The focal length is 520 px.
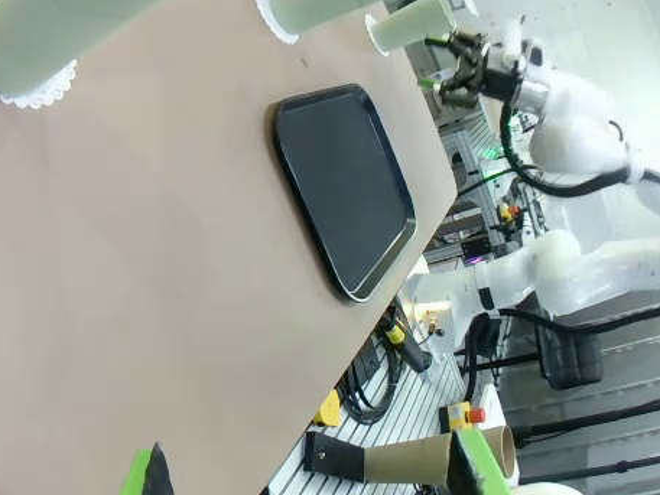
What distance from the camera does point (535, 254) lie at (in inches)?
41.62

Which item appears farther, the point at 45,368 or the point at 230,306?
the point at 230,306

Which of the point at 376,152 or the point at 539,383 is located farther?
the point at 539,383

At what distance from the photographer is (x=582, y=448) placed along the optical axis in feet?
11.18

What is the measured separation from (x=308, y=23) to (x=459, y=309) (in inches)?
28.23

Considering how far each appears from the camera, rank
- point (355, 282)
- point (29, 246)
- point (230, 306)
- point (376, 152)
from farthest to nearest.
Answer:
1. point (376, 152)
2. point (355, 282)
3. point (230, 306)
4. point (29, 246)

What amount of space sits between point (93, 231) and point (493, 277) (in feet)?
3.02

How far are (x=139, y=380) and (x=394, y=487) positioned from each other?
2.311ft

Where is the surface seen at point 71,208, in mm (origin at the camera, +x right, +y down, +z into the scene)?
(-177, -28, 330)

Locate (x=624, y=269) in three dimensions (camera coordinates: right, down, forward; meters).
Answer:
(0.586, 0.038, 0.932)

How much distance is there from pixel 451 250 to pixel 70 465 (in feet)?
9.16

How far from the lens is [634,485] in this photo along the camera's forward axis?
9.300 feet

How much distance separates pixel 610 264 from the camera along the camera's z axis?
0.95m

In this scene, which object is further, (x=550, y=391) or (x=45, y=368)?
(x=550, y=391)

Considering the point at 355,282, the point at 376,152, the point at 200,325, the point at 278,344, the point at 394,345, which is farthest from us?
the point at 394,345

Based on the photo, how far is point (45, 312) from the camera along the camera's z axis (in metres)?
0.29

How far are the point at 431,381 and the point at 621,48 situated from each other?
3.88 metres

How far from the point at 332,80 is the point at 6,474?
67.5 cm

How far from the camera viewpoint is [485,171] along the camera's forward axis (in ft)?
8.43

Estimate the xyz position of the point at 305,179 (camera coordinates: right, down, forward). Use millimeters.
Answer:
(-28, -79, 610)

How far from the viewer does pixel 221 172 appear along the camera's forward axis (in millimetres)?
483

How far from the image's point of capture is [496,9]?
13.131 ft

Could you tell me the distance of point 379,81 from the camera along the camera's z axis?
952 millimetres
